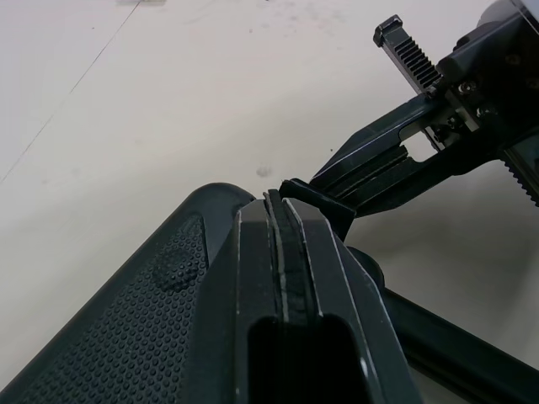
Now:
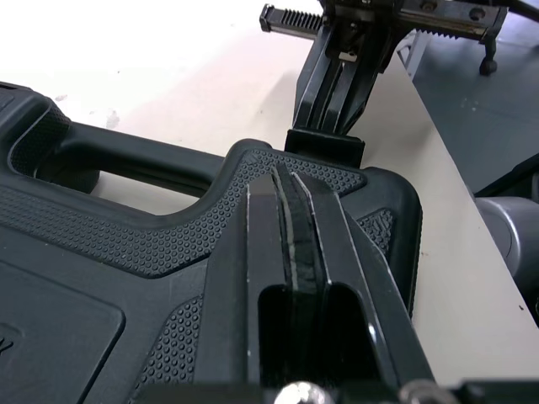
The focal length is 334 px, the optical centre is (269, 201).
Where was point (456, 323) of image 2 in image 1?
out of view
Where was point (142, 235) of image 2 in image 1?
moved
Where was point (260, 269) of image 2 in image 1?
on the gripper
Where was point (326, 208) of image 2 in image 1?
on the gripper
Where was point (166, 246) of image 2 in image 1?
moved
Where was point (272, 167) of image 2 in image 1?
on the gripper
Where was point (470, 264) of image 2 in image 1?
out of view
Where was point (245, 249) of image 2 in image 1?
on the gripper
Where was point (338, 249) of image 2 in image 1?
on the gripper
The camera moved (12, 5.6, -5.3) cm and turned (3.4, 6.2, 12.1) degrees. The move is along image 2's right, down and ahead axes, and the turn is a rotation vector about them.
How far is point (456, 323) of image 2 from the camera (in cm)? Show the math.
In image 1: out of view, so can't triangulate
Estimated depth ≈ 12.2 cm
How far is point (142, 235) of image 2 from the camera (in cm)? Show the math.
In image 1: it moved, so can't triangulate
Estimated depth ≈ 9.3 cm
